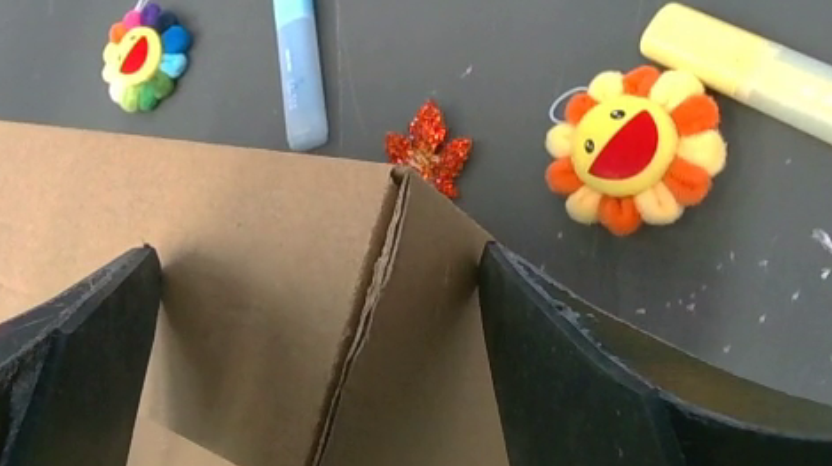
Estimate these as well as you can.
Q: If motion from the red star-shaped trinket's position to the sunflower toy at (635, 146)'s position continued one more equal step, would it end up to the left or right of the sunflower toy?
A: Right.
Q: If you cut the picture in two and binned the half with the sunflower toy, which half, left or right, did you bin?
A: Right.
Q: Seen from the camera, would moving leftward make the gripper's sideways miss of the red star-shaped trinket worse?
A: Yes.
